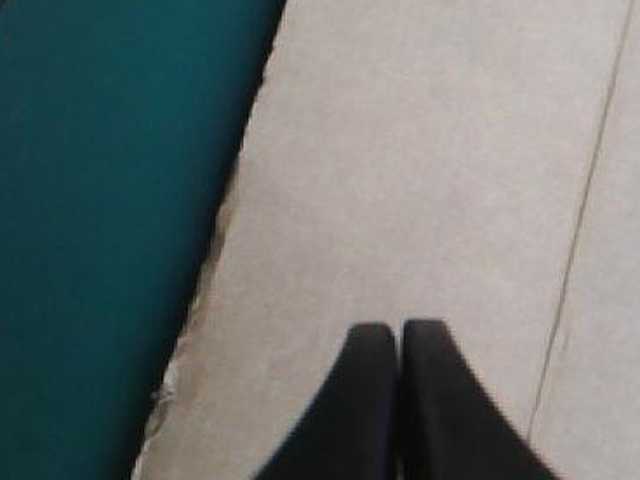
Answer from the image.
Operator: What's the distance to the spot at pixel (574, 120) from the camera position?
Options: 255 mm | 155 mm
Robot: 255 mm
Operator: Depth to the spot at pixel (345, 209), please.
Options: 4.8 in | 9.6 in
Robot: 9.6 in
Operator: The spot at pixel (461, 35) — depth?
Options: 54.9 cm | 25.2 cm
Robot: 25.2 cm
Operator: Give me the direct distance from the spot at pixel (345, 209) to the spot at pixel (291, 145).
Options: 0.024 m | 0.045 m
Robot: 0.024 m
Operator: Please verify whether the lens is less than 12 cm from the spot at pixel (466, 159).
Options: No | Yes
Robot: No
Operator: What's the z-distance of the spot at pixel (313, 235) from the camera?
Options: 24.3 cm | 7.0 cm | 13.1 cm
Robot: 24.3 cm
